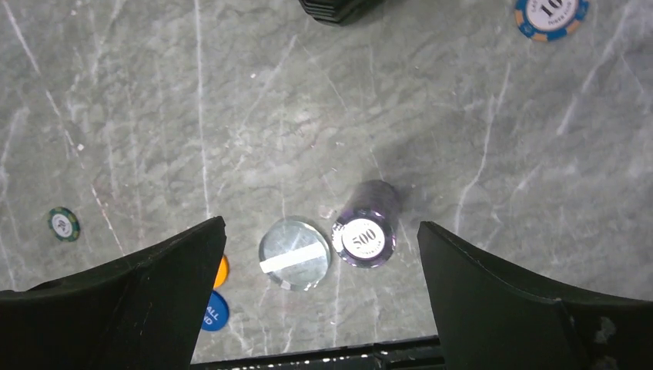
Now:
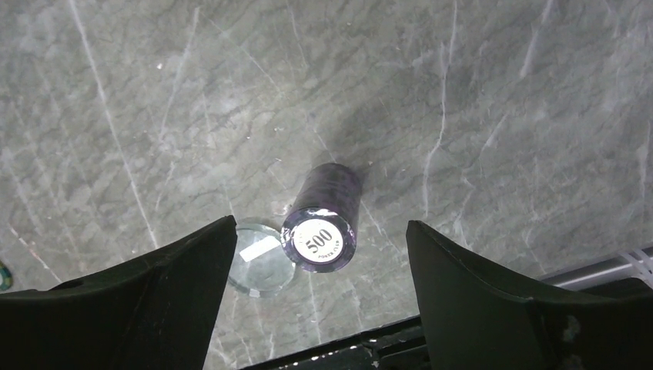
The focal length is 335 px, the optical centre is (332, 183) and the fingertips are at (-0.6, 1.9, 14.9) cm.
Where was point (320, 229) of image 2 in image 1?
[367, 228]
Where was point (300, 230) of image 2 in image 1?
[350, 226]
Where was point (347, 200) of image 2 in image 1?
[392, 211]
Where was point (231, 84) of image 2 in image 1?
[308, 99]
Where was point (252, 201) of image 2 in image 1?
[302, 201]
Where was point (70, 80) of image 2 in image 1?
[178, 75]
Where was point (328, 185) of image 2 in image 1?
[377, 195]
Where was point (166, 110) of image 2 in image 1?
[249, 112]
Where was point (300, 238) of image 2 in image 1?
[348, 234]
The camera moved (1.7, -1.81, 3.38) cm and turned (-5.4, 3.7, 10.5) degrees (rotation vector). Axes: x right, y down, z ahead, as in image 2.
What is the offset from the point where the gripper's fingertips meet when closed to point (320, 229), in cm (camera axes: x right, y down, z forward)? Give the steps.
Same point in image 1: (367, 228)
Lens distortion: small
Corrected for the turn = (367, 228) rotated by (5.4, -3.7, -10.5) degrees = (350, 191)
Parallax in y = 191 - 229 = -38 px
Pixels from centre = 191 - 183 = 8 px
Depth = (focal length * move down - pixels from centre * move ahead) / parallax = (335 * (-1.81) - 8 * 3.38) / (-38) = (-606.35 - 27.04) / (-38) = -633.39 / (-38) = 16.7 cm
Right of the camera = (x - centre x) * depth / focal length = (320 - 332) * 16.7 / 335 = -0.6 cm
Down from the camera = (y - centre y) * depth / focal length = (229 - 183) * 16.7 / 335 = 2.3 cm
Offset = (right, down, depth) - fingertips = (-0.6, 2.3, 16.7) - (-0.6, 1.9, 14.9) = (0.0, 0.4, 1.8) cm
Would the fingertips close on that exact spot? maybe
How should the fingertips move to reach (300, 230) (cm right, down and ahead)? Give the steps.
Same point in image 1: (350, 226)
Lens distortion: small
Corrected for the turn = (350, 226) rotated by (5.4, -3.7, -10.5) degrees = (333, 192)
Parallax in y = 192 - 230 = -38 px
Pixels from centre = 192 - 183 = 9 px
Depth = (focal length * move down - pixels from centre * move ahead) / parallax = (335 * (-1.81) - 9 * 3.38) / (-38) = (-606.35 - 30.42) / (-38) = -636.77 / (-38) = 16.8 cm
Right of the camera = (x - centre x) * depth / focal length = (300 - 332) * 16.8 / 335 = -1.6 cm
Down from the camera = (y - centre y) * depth / focal length = (230 - 183) * 16.8 / 335 = 2.4 cm
Offset = (right, down, depth) - fingertips = (-1.6, 2.4, 16.8) - (-0.6, 1.9, 14.9) = (-1.0, 0.5, 1.9) cm
Would the fingertips close on that exact spot? maybe
